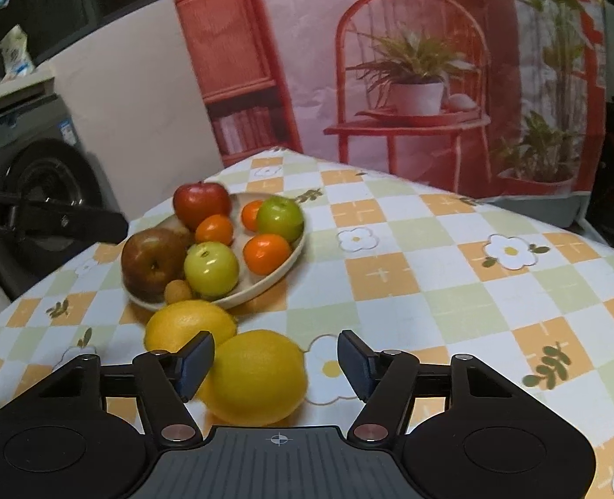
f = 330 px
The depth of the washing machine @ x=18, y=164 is 0.693 m.
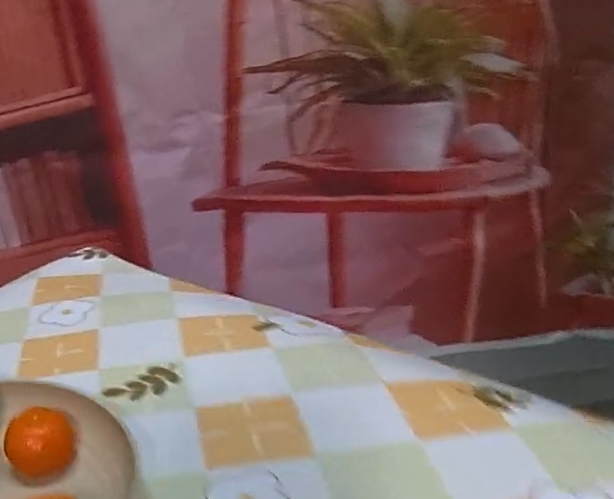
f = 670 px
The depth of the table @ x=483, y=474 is 0.311 m.
